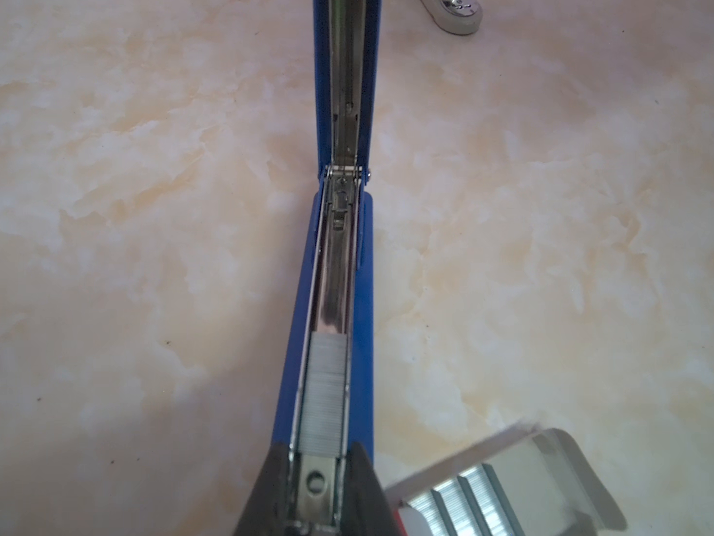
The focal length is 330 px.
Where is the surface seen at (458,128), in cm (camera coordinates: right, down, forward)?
(6.4, -8.5, 22.6)

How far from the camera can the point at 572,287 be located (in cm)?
19.5

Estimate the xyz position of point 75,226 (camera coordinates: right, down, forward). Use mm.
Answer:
(-144, -20, 150)

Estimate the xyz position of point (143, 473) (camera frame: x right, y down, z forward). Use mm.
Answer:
(-86, 78, 120)

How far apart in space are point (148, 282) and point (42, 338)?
4.9 cm

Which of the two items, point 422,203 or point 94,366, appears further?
point 422,203

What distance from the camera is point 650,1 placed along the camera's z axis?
32.6cm

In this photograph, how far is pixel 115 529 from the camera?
11.2 cm

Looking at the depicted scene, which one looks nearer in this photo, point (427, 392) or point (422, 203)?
point (427, 392)

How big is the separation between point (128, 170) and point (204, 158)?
0.041 meters

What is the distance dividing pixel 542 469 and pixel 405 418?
6.1 centimetres

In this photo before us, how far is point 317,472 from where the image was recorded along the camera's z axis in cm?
7.7

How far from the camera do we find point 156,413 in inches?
5.07

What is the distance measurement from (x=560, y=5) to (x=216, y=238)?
0.338m

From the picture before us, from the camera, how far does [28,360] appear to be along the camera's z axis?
12.5cm

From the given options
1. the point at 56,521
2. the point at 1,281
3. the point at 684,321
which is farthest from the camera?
the point at 684,321

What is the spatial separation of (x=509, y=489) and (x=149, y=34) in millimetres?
319

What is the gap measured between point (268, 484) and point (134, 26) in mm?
278

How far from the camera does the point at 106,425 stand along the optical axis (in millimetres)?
123

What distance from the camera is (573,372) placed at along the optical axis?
0.176 m

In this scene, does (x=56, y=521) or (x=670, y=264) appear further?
(x=670, y=264)

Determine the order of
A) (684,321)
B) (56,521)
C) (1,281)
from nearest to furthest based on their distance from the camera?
(56,521)
(1,281)
(684,321)

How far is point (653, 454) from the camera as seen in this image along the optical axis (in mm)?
169
